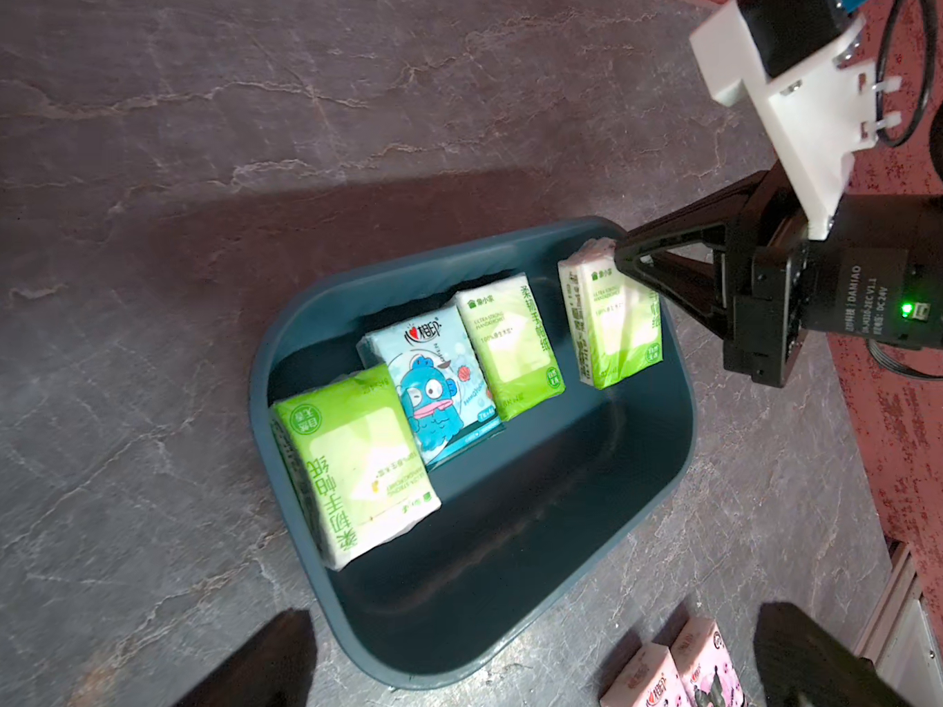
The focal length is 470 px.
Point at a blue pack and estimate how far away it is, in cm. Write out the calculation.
Position in the image: (424, 346)
Edge pixels: (403, 321), (462, 449)
Size in pixels = sqrt((462 - 403)^2 + (449 - 321)^2) = 141 px
Actual size: about 6.9 cm
Depth = focal length * actual size / size in pixels = 470 * 6.9 / 141 = 23.0 cm
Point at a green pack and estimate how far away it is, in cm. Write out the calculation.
Position in the image: (364, 491)
Edge pixels: (324, 387), (385, 540)
Size in pixels = sqrt((385 - 324)^2 + (540 - 387)^2) = 165 px
Actual size: about 7.0 cm
Depth = focal length * actual size / size in pixels = 470 * 7.0 / 165 = 19.9 cm
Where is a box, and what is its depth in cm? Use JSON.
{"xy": [645, 703], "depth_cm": 29.5}
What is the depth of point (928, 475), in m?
0.621
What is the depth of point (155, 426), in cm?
19.6
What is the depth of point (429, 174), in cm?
29.4
